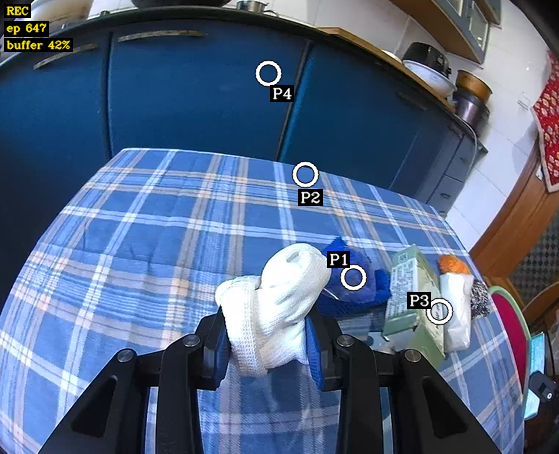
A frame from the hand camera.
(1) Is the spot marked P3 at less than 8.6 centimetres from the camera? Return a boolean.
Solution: False
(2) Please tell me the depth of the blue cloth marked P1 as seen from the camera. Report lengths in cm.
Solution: 14.3 centimetres
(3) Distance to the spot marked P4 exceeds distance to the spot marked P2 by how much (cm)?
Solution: 5.8 centimetres
